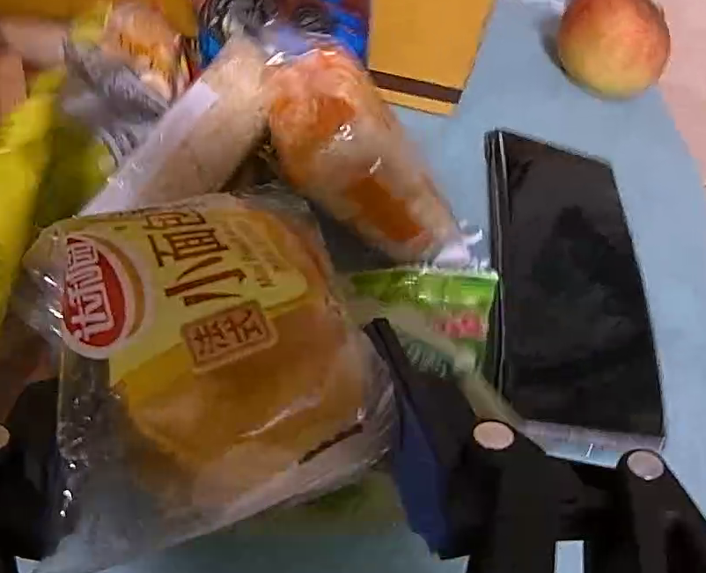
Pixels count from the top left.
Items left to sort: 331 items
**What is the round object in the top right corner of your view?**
A red and yellow apple or peach

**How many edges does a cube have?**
Twelve edges

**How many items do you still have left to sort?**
331 items

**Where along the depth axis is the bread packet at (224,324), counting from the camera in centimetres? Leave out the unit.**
9.8

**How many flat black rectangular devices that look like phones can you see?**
There is one.

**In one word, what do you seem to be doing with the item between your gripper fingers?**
Grasping

